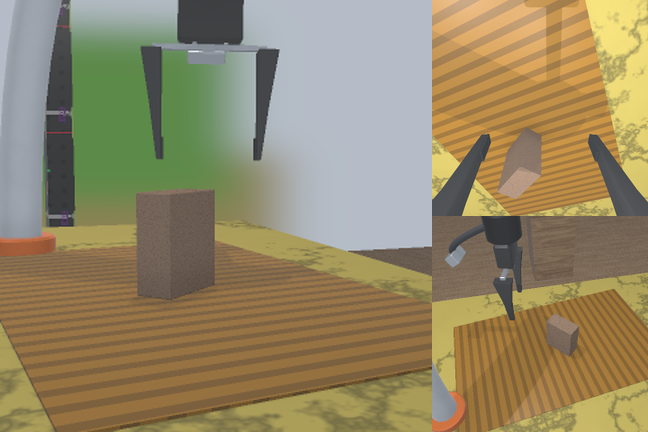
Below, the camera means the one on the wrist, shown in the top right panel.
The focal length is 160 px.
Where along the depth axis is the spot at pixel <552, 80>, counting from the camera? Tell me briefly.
Roughly 10.2 inches.
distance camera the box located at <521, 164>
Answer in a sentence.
I'd estimate 9.2 inches.
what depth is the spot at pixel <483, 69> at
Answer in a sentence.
It's roughly 9.9 inches from the lens.
